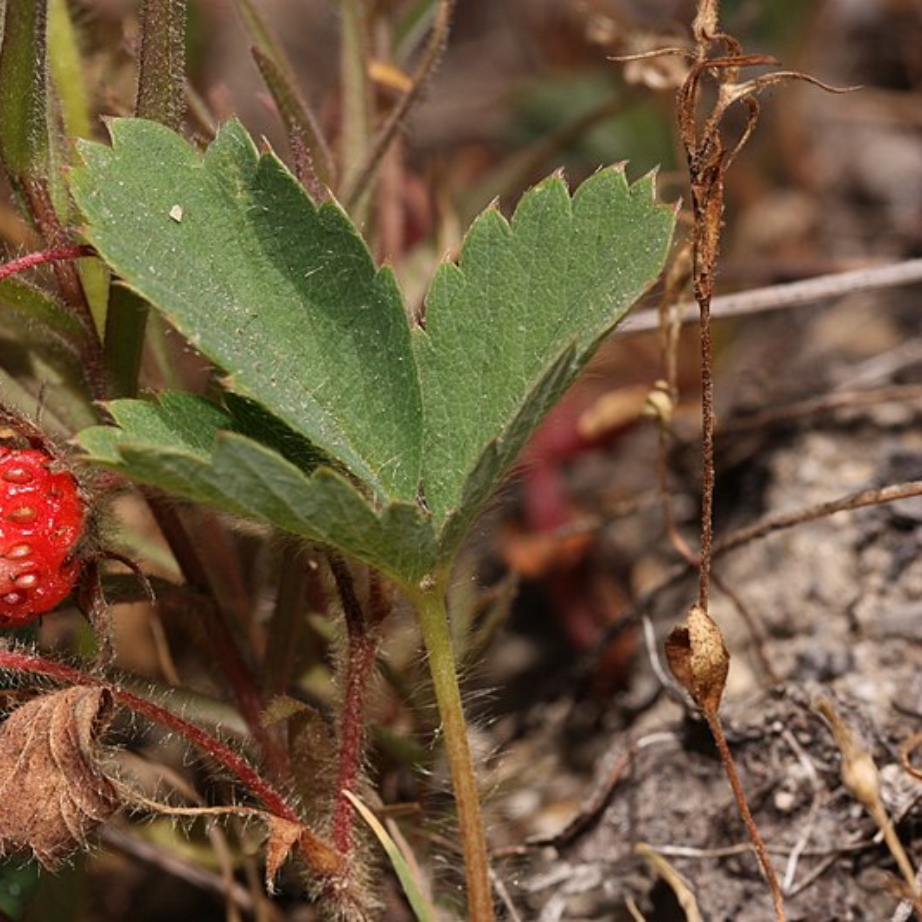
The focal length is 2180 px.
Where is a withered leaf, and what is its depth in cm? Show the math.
Position in the image: (42, 779)
Edge pixels: (2, 853), (92, 689)
Size in the image = √((92 - 2)² + (853 - 689)²) = 187 px
Real size ≈ 1.2 cm
Distance = focal length · real size / size in the image = 2180 · 1.2 / 187 = 14.0 cm
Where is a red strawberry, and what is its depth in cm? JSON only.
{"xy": [0, 533], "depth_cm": 14.6}
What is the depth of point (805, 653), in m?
0.183
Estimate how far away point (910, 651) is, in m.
0.176
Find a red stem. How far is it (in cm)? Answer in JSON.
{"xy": [123, 699], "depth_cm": 14.8}
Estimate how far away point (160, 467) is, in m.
0.135
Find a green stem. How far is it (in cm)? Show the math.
Position in the image: (454, 741)
Edge pixels: (429, 578), (488, 921)
Size in the image = √((488 - 429)² + (921 - 578)²) = 348 px
Real size ≈ 2.3 cm
Distance = focal length · real size / size in the image = 2180 · 2.3 / 348 = 14.4 cm
